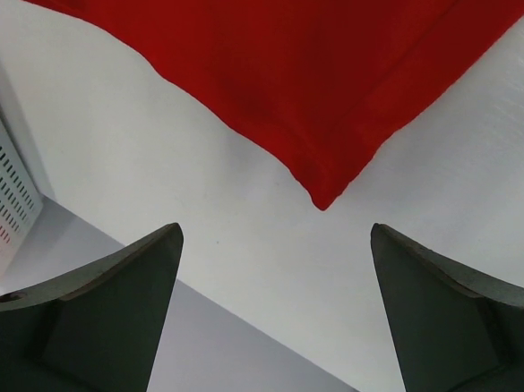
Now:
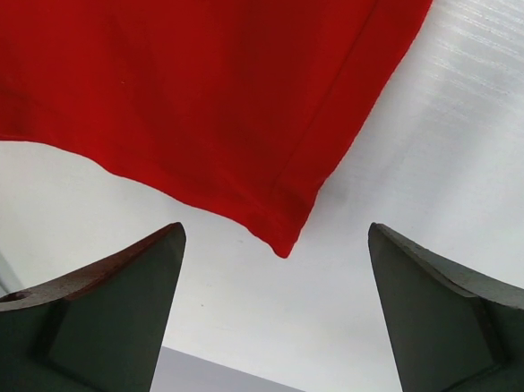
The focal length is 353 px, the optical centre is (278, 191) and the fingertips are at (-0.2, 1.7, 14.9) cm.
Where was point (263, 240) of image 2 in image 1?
[304, 186]
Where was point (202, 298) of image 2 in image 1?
[219, 234]
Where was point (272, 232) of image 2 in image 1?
[316, 180]
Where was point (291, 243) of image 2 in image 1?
[333, 196]
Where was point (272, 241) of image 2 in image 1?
[313, 189]
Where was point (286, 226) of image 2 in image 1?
[333, 177]
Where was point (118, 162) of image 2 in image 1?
[171, 65]
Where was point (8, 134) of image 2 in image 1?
[62, 4]
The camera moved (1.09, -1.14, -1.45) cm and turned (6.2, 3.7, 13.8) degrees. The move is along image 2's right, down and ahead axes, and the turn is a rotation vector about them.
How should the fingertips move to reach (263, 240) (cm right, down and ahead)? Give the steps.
Same point in image 1: (304, 186)
Lens distortion: small
With the camera's turn undone = (304, 186) rotated by (-6.2, -3.7, -13.8) degrees = (284, 221)
Parallax in x = 284 - 263 = 21 px
Pixels from centre = 284 - 278 = 6 px
Depth = (focal length × move right - pixels from centre × move ahead) / parallax = (353 × 1.09 - 6 × (-1.45)) / 21 = (384.77 - (-8.7)) / 21 = 393.47 / 21 = 18.7 cm
Right of the camera = (x - centre x) × depth / focal length = (263 - 278) × 18.7 / 353 = -0.8 cm
Down from the camera = (y - centre y) × depth / focal length = (240 - 191) × 18.7 / 353 = 2.6 cm
From the fingertips = (right, down, depth) - fingertips = (-0.8, 2.6, 18.7) - (-0.2, 1.7, 14.9) = (-0.6, 0.9, 3.8) cm
Between the fingers? no
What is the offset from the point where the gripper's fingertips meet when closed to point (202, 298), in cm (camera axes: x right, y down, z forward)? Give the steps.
Same point in image 1: (219, 234)
Lens distortion: small
With the camera's turn undone = (219, 234) rotated by (-6.2, -3.7, -13.8) degrees = (211, 290)
Parallax in x = 211 - 202 = 9 px, too small to triangulate
Depth ≈ 28.3 cm
Right of the camera = (x - centre x) × depth / focal length = (202 - 278) × 28.3 / 353 = -6.1 cm
Down from the camera = (y - centre y) × depth / focal length = (298 - 191) × 28.3 / 353 = 8.6 cm
From the fingertips = (right, down, depth) - fingertips = (-6.1, 8.6, 28.3) - (-0.2, 1.7, 14.9) = (-5.9, 6.9, 13.4) cm
Between the fingers? no
